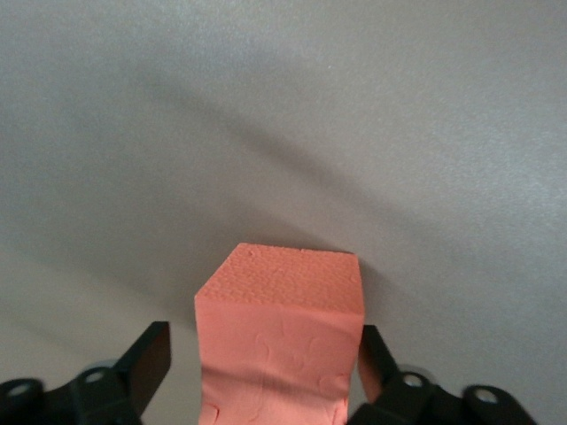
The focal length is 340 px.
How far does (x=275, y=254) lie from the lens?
0.518 ft

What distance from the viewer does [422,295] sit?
0.534 ft

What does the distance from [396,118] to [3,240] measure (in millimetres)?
222

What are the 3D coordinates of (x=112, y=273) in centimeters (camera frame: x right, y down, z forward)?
(-9.6, 3.2, 18.9)

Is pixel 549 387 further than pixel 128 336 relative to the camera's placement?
No

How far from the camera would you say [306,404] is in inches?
4.82

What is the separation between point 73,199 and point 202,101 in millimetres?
90

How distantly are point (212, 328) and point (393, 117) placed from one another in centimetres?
11.1

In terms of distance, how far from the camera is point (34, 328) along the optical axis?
209mm

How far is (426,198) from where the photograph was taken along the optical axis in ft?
0.497

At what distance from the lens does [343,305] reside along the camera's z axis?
11.7cm

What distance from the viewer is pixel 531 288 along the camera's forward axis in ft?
0.503

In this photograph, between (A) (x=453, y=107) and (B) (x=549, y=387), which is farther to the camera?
(B) (x=549, y=387)

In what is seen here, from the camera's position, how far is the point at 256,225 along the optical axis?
0.168m

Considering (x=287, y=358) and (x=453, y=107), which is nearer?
(x=287, y=358)

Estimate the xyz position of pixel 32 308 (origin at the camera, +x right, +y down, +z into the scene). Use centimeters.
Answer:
(-15.3, 5.6, 20.5)

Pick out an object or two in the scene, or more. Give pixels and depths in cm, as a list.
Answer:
- orange block (279,336): 11.7 cm

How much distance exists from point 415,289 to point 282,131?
0.097m
